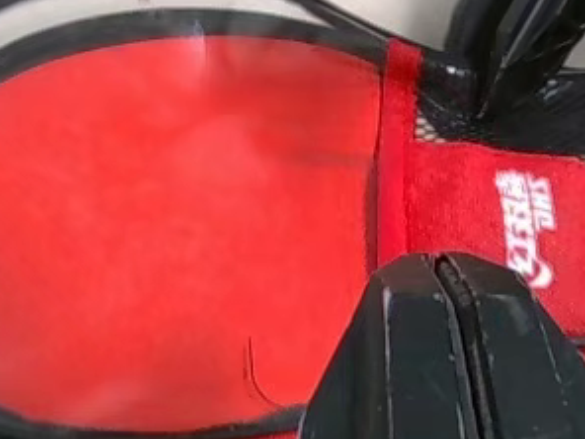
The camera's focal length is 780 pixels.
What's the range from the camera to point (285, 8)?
The camera is 28.8 cm from point (285, 8).
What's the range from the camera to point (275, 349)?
The camera is 20.4 cm from point (275, 349).
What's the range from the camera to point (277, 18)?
The camera is 28.2 cm from point (277, 18).
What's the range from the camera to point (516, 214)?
The camera is 23.2 cm from point (516, 214).
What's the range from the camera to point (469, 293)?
The camera is 7.8 cm from point (469, 293).
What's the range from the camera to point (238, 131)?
The camera is 25.8 cm from point (238, 131).
